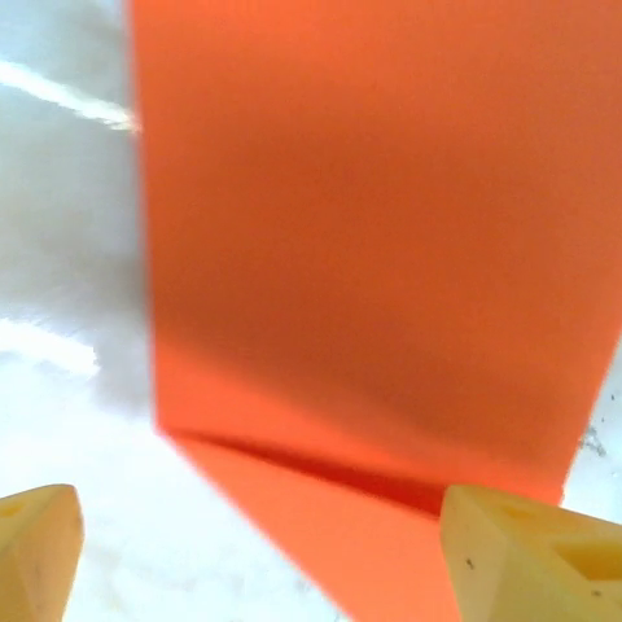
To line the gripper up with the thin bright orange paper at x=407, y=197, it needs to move 0.03 m right.
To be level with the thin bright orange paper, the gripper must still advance 0.05 m.
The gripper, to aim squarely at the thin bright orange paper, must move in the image up.
